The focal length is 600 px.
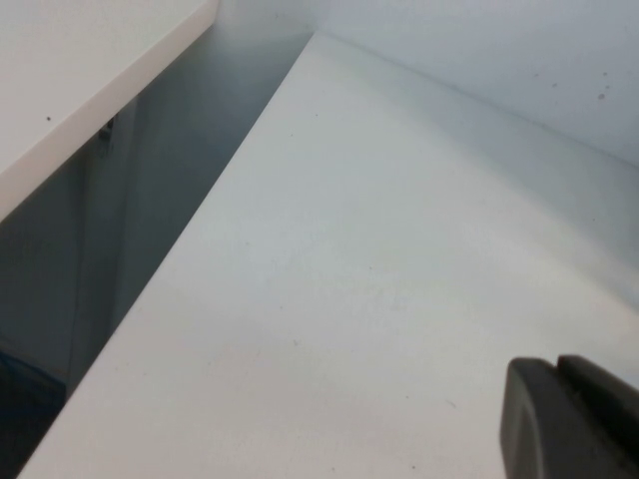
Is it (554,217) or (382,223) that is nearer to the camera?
(382,223)

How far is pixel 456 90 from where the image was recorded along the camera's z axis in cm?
57.3

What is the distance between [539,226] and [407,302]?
0.16 metres

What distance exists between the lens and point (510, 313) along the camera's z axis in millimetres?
359

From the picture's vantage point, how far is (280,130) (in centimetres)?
42.0

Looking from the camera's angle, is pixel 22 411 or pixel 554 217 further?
pixel 22 411

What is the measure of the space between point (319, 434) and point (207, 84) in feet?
1.49

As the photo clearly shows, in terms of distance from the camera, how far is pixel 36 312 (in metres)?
0.84

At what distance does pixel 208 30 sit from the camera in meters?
0.58

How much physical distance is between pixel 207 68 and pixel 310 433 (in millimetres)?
450

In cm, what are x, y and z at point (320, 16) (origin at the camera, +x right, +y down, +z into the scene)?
(0.5, -21.2, 55.6)

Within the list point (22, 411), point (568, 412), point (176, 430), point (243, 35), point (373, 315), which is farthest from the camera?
point (22, 411)

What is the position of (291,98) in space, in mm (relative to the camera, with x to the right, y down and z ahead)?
(-19, -114, 458)

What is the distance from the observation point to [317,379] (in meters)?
0.28

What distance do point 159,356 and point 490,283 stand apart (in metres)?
0.21

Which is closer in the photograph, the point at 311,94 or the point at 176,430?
the point at 176,430

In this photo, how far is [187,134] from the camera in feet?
2.16

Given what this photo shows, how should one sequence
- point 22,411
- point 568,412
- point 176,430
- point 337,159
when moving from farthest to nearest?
point 22,411 > point 337,159 > point 176,430 > point 568,412

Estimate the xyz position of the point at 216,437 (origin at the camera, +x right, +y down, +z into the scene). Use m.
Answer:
(-0.039, 0.075, 0.237)

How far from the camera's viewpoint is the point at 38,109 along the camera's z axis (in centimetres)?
34.9

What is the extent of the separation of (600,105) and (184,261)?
433mm

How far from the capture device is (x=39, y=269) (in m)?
0.78

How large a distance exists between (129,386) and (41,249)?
1.891ft
